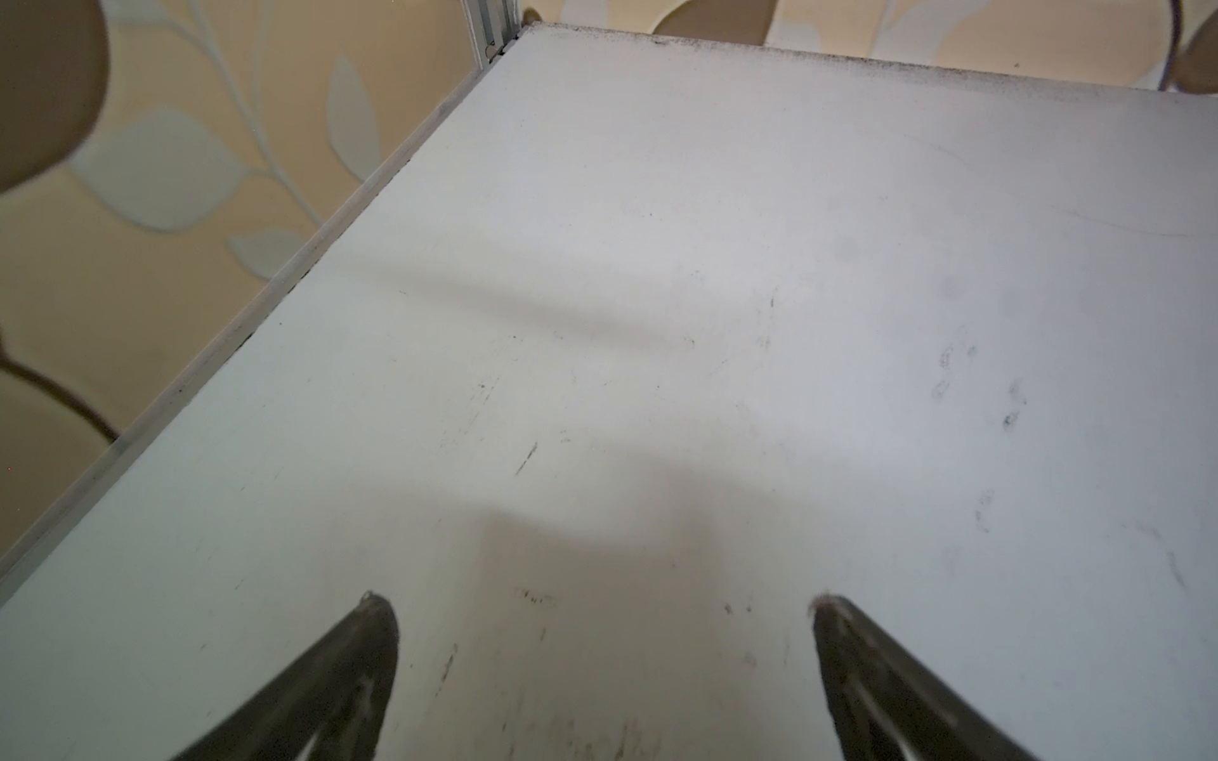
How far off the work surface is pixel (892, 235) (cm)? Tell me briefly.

It's 0.0 cm up.

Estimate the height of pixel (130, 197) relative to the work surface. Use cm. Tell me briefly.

It's 3.1 cm up.

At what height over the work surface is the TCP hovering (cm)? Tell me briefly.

The drop is 4.2 cm.

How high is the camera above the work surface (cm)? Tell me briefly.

It's 14.9 cm up.

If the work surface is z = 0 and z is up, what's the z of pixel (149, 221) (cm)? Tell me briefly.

It's 1.9 cm up.

